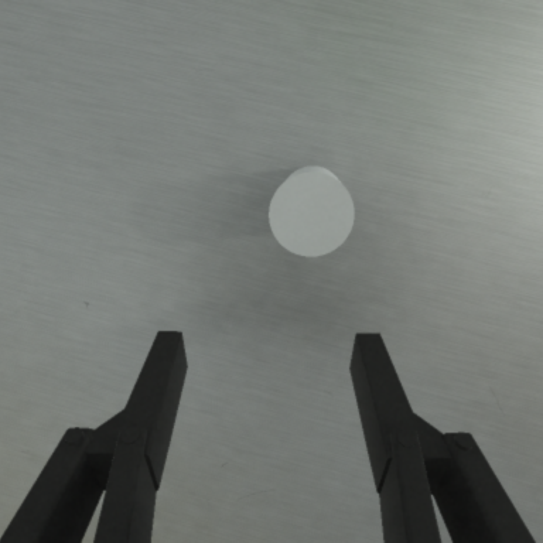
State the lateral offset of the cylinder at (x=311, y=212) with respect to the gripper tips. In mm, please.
right by 14 millimeters
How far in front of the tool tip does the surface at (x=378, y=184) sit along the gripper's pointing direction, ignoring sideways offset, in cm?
about 6.5 centimeters
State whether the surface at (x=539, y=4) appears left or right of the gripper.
right
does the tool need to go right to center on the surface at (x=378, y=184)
yes
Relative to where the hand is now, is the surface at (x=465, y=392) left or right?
right
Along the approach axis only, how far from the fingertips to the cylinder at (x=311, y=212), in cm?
about 1.6 centimeters
